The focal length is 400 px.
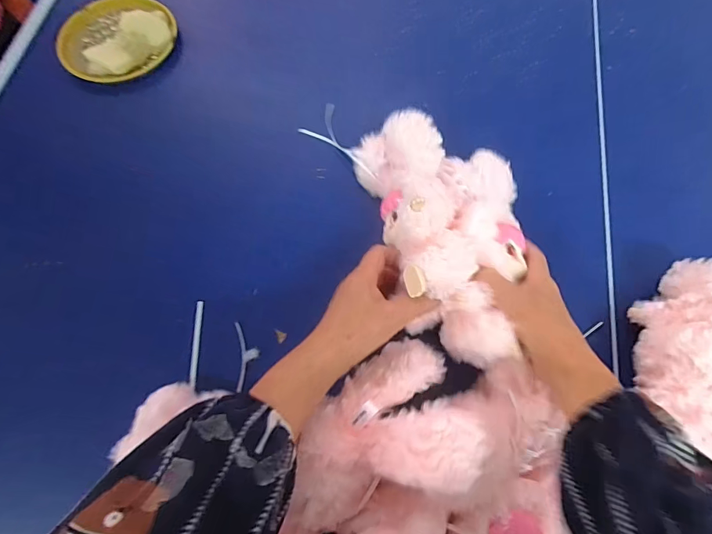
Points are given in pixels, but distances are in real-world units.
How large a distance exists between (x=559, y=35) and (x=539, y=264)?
0.367m

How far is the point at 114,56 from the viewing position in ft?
1.681

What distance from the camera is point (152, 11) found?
0.529m

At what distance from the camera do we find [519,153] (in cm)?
46.8

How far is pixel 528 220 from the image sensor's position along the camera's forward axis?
0.436 metres

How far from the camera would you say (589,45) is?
1.670 ft

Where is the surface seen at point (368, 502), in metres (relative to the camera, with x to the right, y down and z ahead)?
(0.010, 0.179, 0.308)

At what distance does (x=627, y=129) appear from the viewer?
462 millimetres

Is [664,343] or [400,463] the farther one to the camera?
[664,343]

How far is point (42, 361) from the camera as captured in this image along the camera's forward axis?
1.934 feet

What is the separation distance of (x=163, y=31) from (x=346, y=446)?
541mm

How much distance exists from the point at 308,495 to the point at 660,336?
1.064 ft

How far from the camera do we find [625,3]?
53.0cm

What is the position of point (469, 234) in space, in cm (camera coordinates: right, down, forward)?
(10.0, -2.8, 34.5)

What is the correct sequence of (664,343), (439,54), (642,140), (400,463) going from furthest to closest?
(439,54)
(642,140)
(664,343)
(400,463)

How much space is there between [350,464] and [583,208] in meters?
0.363

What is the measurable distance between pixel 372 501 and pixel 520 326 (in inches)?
6.94

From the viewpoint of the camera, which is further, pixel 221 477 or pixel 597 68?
pixel 597 68

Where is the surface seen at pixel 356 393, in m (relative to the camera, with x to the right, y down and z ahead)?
(0.001, 0.100, 0.317)

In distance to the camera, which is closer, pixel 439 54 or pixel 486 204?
pixel 486 204

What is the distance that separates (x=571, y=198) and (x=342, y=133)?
276 millimetres

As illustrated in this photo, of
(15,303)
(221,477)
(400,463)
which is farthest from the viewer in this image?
(15,303)

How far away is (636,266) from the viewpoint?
0.409 meters
